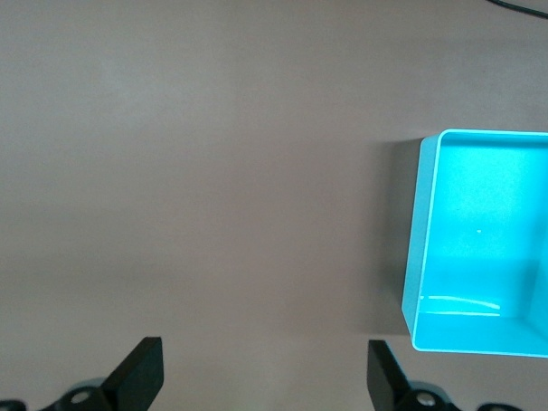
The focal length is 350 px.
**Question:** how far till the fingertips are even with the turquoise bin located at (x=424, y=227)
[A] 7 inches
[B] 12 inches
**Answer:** [B]

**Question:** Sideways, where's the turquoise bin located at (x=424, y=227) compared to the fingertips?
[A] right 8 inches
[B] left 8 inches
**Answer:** [A]

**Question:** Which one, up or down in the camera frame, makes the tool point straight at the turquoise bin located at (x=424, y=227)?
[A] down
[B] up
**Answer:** [B]

